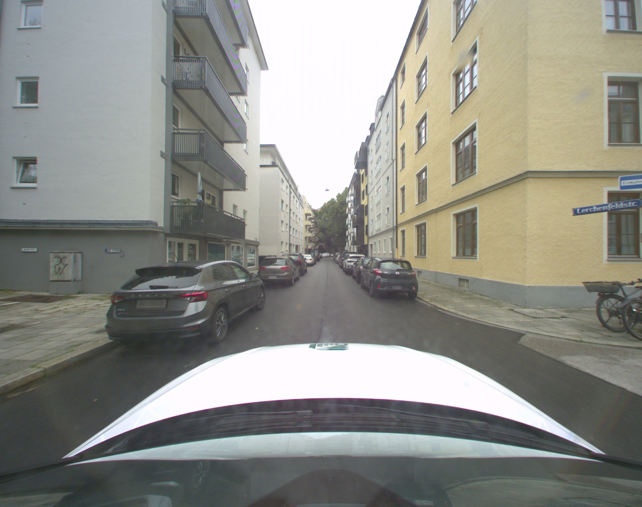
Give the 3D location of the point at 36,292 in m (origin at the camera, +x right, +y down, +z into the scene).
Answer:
(-9.81, 1.36, 8.16)

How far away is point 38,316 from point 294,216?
128ft

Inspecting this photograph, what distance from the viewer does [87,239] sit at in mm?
8315

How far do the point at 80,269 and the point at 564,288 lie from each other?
15337mm

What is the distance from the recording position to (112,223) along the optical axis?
8.30 meters

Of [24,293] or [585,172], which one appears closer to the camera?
[585,172]

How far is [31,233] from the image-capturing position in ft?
27.4

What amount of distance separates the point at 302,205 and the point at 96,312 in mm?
48477

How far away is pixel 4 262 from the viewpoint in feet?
27.4

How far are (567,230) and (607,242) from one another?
1839 millimetres

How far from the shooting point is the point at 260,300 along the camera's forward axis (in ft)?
22.4

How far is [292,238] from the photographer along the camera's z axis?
41199mm

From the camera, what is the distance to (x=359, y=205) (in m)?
36.6

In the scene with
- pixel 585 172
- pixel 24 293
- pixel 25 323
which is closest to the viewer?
pixel 25 323

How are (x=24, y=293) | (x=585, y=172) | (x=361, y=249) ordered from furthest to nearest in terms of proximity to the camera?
(x=361, y=249) > (x=24, y=293) > (x=585, y=172)

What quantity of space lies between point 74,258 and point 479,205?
1447 cm

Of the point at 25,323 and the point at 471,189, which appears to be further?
the point at 471,189

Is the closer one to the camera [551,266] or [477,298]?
[551,266]

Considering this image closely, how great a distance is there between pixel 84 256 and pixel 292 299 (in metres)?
7.34

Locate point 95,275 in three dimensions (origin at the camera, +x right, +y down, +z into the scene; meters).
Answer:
(-7.96, 0.79, 8.33)

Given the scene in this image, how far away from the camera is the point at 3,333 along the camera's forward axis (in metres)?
4.50

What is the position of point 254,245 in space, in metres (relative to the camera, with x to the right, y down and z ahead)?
(-6.11, -0.59, 20.66)

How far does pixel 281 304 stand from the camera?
743cm
